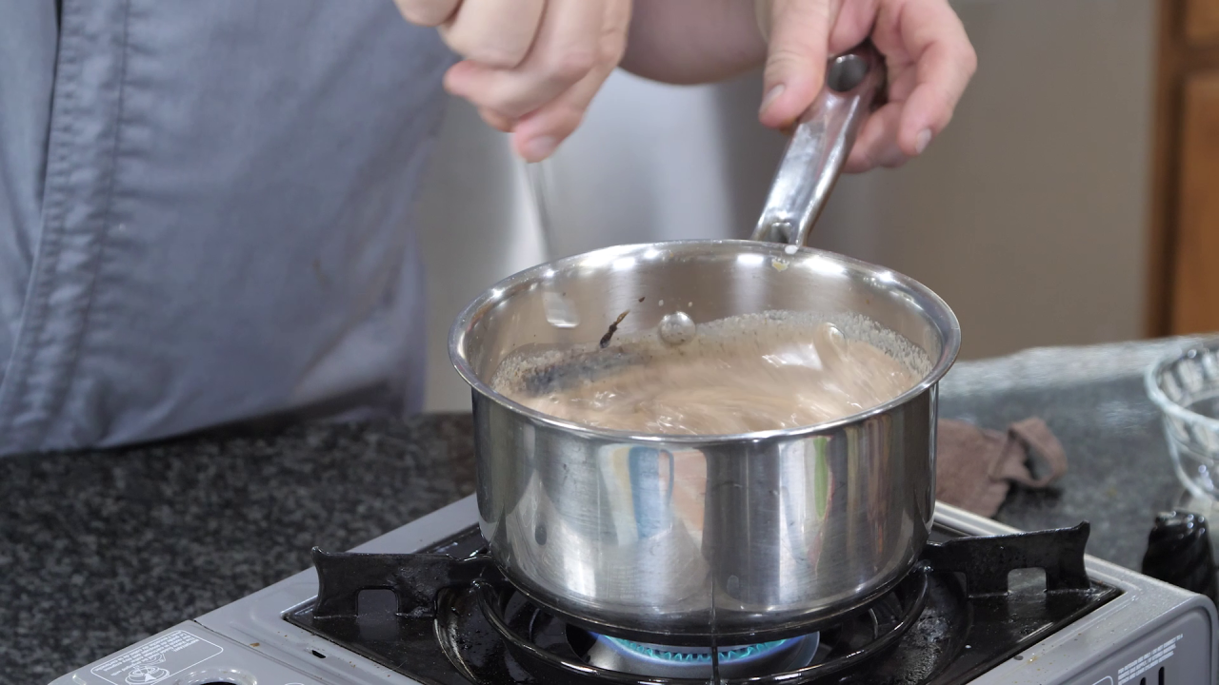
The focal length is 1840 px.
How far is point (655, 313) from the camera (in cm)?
71.2
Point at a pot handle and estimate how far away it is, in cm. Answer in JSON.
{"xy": [821, 146], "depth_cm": 75.8}
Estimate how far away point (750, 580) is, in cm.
58.2
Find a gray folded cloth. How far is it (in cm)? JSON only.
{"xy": [992, 462], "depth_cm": 82.8}
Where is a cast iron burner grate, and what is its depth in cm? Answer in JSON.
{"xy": [540, 645], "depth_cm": 64.8}
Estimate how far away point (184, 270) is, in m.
0.929
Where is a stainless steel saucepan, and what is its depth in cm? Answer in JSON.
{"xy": [713, 489], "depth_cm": 56.8}
